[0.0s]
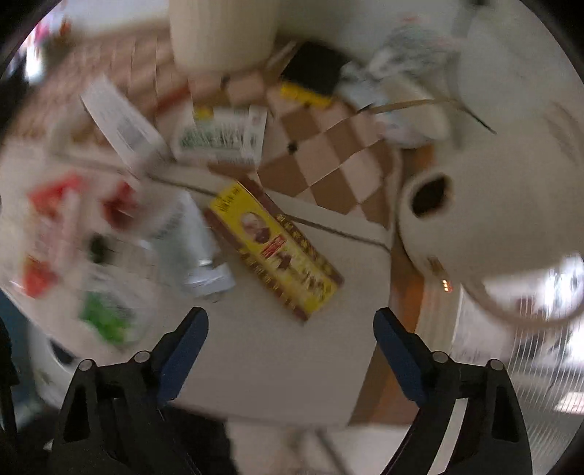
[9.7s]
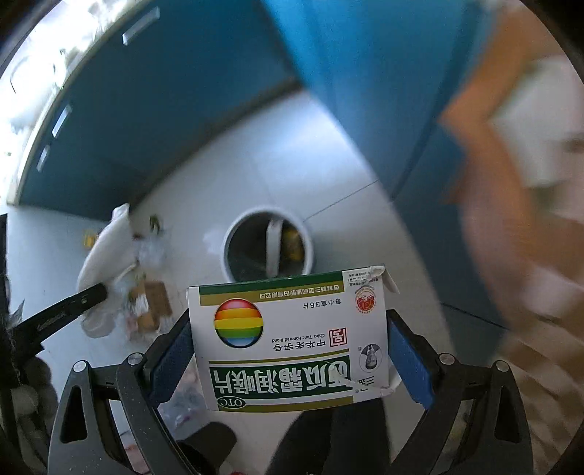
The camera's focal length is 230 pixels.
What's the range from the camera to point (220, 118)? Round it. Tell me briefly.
Around 81cm.
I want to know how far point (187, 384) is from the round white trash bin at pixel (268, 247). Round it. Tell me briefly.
Around 77cm.
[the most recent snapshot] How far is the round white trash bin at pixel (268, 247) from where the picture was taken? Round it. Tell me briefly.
Looks like 60cm.
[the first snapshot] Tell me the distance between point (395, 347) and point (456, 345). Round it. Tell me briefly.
That's roughly 31cm.
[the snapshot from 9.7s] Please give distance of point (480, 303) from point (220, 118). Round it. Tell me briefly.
Around 104cm.
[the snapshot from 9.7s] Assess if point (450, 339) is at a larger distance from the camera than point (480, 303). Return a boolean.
true
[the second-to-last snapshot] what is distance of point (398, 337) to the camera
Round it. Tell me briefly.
8cm from the camera.
